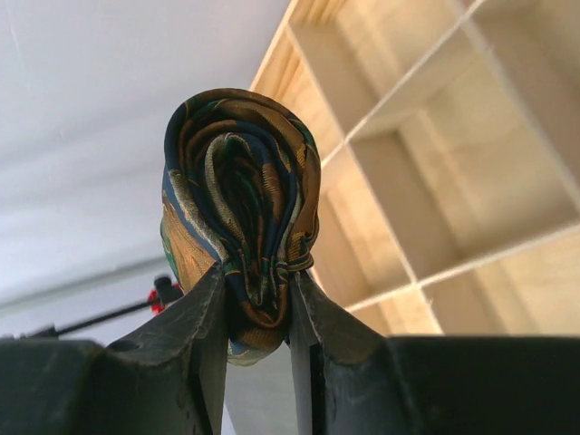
Checking: how far is point (336, 111) from point (349, 245)? In millimeters, please. -> Around 130 mm.
Checking: how far is point (336, 111) from my camera right now? In millimeters, please. -> Around 291 mm.
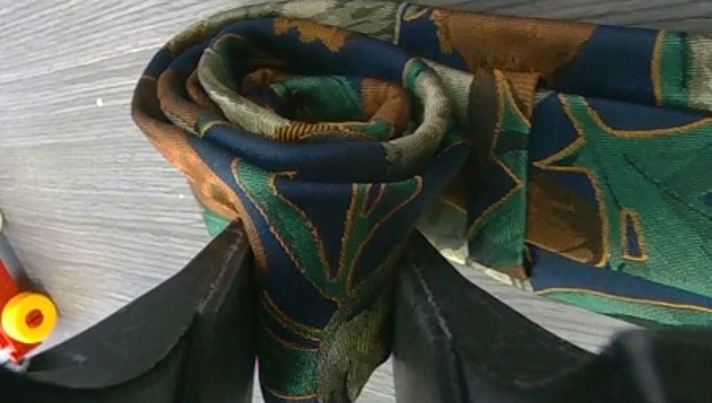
Checking: how far is point (293, 25) from point (342, 136)? In millimeters, please. -> Around 42 mm.
Checking: how far is point (293, 25) from my camera right now? In millimeters, please. -> Around 143 mm.
